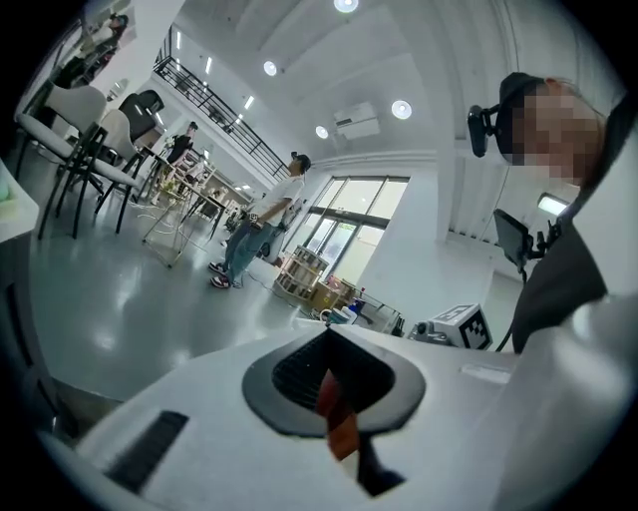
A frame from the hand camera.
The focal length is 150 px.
Query: Give me the direct distance from point <305, 215> to point <299, 233>. [centimeters] Tell me briefly.
Result: Around 82 cm, point to point.
Query: Give me the direct distance from point <321, 309> to point <400, 137>. [centimeters] Tell me briefly.
Result: Around 520 cm, point to point.
Query: Give me the direct distance from point <367, 172> to point <340, 287>. [centimeters] Tell me briefly.
Result: Around 431 cm, point to point.
Query: Tell me how far into the scene point <367, 172> sits, measured from the camera. [centimeters] Tell me briefly.
Result: Approximately 499 cm.
Query: Which of these is closer to the viewer: point <340, 287> or point <321, 309>? Tell me briefly.
Result: Point <321, 309>.
Query: How much distance separates the camera from point <400, 137> in centimeters? Answer in a sentence.
Result: Point <400, 137> sits about 363 cm away.
